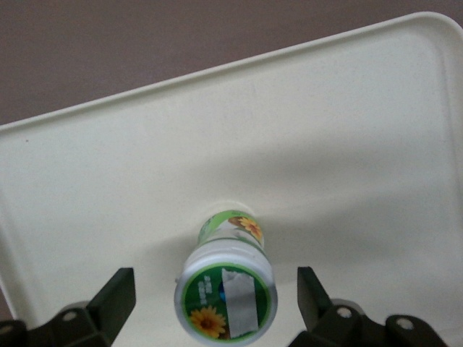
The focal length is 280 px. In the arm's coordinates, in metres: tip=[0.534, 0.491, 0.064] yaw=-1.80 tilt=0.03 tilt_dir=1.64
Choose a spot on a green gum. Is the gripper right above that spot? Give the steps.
Green gum: pixel (228, 289)
Spot straight below the gripper: (217, 269)
Error right in the image ≈ 0.007 m
Error up in the image ≈ -0.004 m
Image right, in the arm's axes = (cos(yaw), sin(yaw)) = (cos(-1.80), sin(-1.80)) = (-0.227, -0.974)
Image up, in the arm's axes = (-sin(yaw), cos(yaw)) = (0.974, -0.227)
Move = error right × image right + error up × image up = 0.007 × (-0.227, -0.974) + (-0.004) × (0.974, -0.227) = (-0.005, -0.006) m
Target = tip + move = (0.534, 0.491) + (-0.005, -0.006) = (0.529, 0.485) m
Length of the move = √((-0.005)² + (-0.006)²) = 0.008 m
Lined up (within 0.02 m)? 0.008 < 0.02, so yes
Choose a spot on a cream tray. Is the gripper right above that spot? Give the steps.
Cream tray: pixel (325, 144)
Spot straight below the gripper: (217, 269)
Error right in the image ≈ 0.078 m
Error up in the image ≈ 0.064 m
Image right, in the arm's axes = (cos(yaw), sin(yaw)) = (cos(-1.80), sin(-1.80)) = (-0.227, -0.974)
Image up, in the arm's axes = (-sin(yaw), cos(yaw)) = (0.974, -0.227)
Move = error right × image right + error up × image up = 0.078 × (-0.227, -0.974) + 0.064 × (0.974, -0.227) = (0.045, -0.090) m
Target = tip + move = (0.534, 0.491) + (0.045, -0.090) = (0.579, 0.401) m
Length of the move = √(0.045² + (-0.090)²) = 0.101 m
Lined up (within 0.02 m)? 0.101 ≥ 0.02, so no
